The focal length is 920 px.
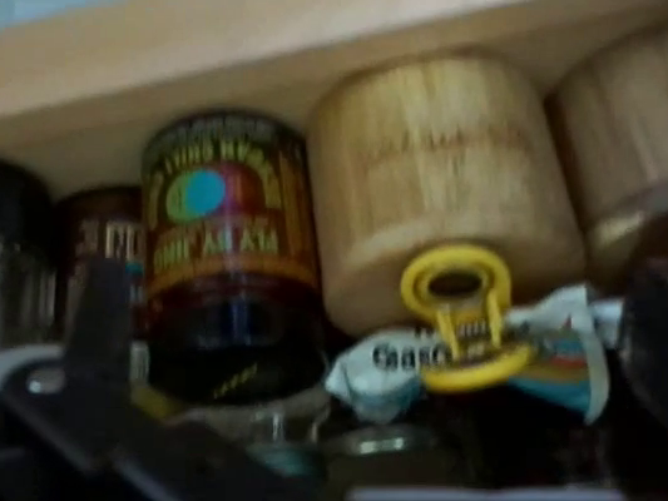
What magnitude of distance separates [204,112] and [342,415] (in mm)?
126

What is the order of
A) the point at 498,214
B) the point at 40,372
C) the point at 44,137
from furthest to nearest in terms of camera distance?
the point at 44,137 → the point at 498,214 → the point at 40,372

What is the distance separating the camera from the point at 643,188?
0.308 m

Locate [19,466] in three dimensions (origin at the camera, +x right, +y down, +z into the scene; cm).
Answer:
(-3.8, 2.6, 10.7)

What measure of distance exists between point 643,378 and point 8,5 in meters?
0.699

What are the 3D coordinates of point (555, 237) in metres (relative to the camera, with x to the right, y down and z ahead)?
(0.068, -0.004, 0.299)

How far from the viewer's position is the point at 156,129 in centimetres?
33.2

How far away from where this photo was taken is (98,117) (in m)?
0.322

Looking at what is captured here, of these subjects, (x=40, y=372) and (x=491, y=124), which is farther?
(x=491, y=124)

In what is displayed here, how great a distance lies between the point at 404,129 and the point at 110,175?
0.120 meters

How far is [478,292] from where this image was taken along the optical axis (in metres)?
0.311

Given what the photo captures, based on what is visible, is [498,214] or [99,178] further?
[99,178]

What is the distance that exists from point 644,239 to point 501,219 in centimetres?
5.4

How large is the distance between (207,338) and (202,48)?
0.099 metres

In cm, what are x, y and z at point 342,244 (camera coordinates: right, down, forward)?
(0.2, -0.2, 31.3)

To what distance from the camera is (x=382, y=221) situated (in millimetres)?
302

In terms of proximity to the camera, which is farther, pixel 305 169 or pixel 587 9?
pixel 305 169

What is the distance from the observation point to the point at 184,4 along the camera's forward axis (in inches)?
12.54

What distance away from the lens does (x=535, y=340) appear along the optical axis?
31.7 cm

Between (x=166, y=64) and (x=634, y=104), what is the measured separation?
6.17 inches

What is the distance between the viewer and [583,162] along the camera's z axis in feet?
1.078

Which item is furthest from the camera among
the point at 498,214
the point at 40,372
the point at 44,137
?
the point at 44,137

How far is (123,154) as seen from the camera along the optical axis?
34.5cm
